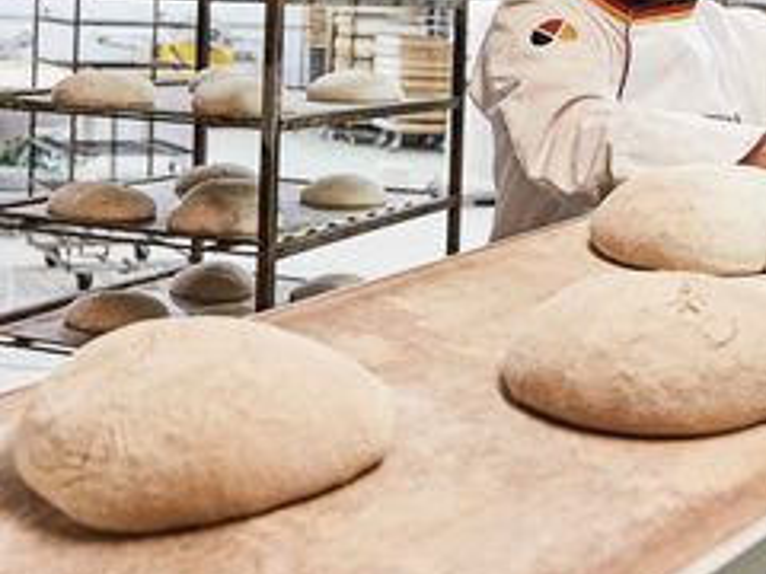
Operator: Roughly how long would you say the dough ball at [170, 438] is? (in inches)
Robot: In real life, the dough ball at [170, 438] is about 12.9 in long.
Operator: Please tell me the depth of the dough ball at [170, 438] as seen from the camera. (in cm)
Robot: From where the picture was taken, the dough ball at [170, 438] is about 167.8 cm away.
